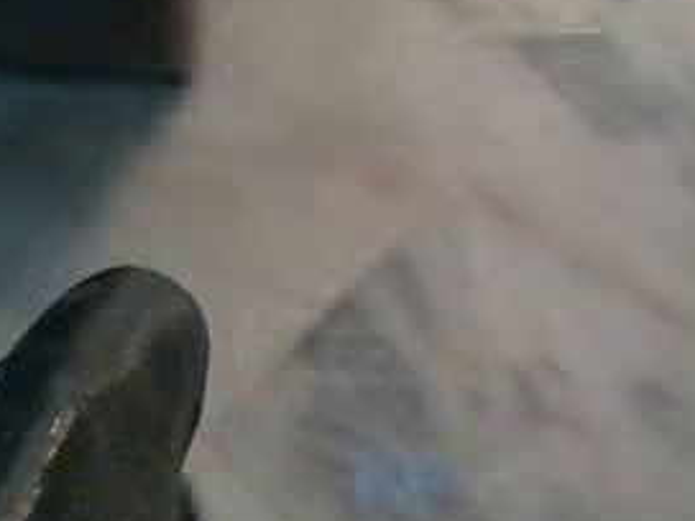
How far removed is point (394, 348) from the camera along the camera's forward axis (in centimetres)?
66.6

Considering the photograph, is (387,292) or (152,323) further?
(387,292)

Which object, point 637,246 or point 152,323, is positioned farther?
point 637,246

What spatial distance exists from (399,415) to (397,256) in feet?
0.335

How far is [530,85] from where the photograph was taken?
2.214 feet

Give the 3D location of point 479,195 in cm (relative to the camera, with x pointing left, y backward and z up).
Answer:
(-8.7, -67.0, 4.2)

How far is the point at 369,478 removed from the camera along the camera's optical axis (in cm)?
65.9

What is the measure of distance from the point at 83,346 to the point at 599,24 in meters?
0.642

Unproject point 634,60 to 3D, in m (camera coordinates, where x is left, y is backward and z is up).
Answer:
(-0.189, -0.668, 0.131)

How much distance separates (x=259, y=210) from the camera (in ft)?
2.276

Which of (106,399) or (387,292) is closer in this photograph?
(106,399)

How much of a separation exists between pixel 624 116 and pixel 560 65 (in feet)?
0.177

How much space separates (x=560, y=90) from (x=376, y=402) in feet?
0.774

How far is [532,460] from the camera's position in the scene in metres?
0.645

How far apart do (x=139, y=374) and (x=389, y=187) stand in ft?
1.963

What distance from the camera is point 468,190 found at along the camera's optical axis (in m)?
0.671

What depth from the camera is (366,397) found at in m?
0.665

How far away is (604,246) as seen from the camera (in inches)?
25.78

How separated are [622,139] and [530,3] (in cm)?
11.0

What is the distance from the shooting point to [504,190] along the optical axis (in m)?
0.668

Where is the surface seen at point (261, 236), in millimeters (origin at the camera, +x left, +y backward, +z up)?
(56, -691, 16)
